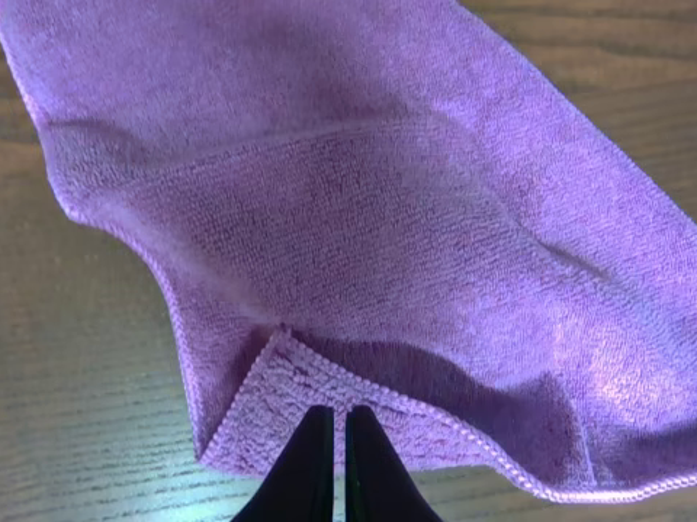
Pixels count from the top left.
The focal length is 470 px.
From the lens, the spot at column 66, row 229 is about 0.166 m away.
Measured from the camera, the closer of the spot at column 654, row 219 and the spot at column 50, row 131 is the spot at column 50, row 131.
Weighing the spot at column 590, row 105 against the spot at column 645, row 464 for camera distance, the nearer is the spot at column 645, row 464.
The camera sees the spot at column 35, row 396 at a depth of 0.160 m.
